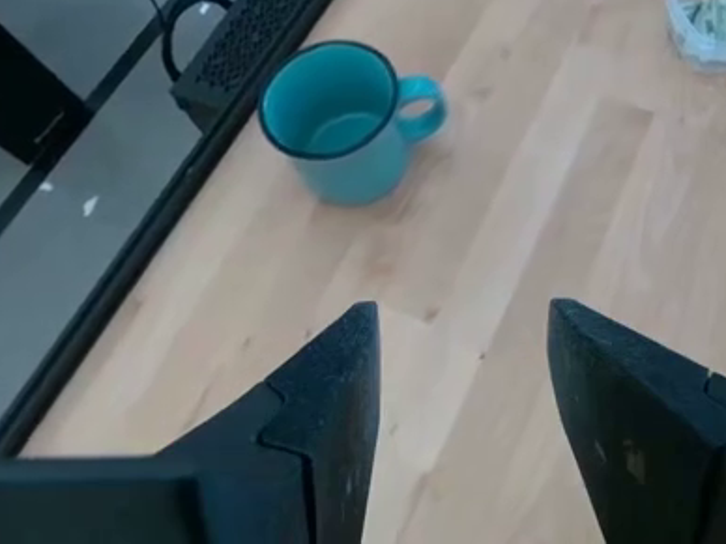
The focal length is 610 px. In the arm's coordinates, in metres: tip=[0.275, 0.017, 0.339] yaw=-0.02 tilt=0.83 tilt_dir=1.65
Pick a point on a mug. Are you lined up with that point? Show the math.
Mug: at (337, 124)
Going straight down, the gripper lands at: (473, 469)
Gap right in the image ≈ -0.105 m
Gap up in the image ≈ 0.282 m
Image right, in the arm's axes = (cos(yaw), sin(yaw)) = (cos(-0.02), sin(-0.02)) = (1.000, -0.020)
Image up, in the arm's axes = (-sin(yaw), cos(yaw)) = (0.020, 1.000)
Move = gap right × image right + gap up × image up = -0.105 × (1.000, -0.020) + 0.282 × (0.020, 1.000) = (-0.099, 0.284) m
New position = tip + move = (0.275, 0.017) + (-0.099, 0.284) = (0.176, 0.301) m
Distance to move = √((-0.099)² + 0.284²) = 0.301 m
Lined up (within 0.02 m)? 0.301 ≥ 0.02, so no
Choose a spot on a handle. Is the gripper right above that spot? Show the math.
Handle: at (418, 86)
Going straight down, the gripper lands at: (473, 469)
Gap right in the image ≈ -0.029 m
Gap up in the image ≈ 0.277 m
Image right, in the arm's axes = (cos(yaw), sin(yaw)) = (cos(-0.02), sin(-0.02)) = (1.000, -0.020)
Image up, in the arm's axes = (-sin(yaw), cos(yaw)) = (0.020, 1.000)
Move = gap right × image right + gap up × image up = -0.029 × (1.000, -0.020) + 0.277 × (0.020, 1.000) = (-0.023, 0.278) m
New position = tip + move = (0.275, 0.017) + (-0.023, 0.278) = (0.252, 0.295) m
Distance to move = √((-0.023)² + 0.278²) = 0.279 m
Lined up (within 0.02 m)? 0.279 ≥ 0.02, so no
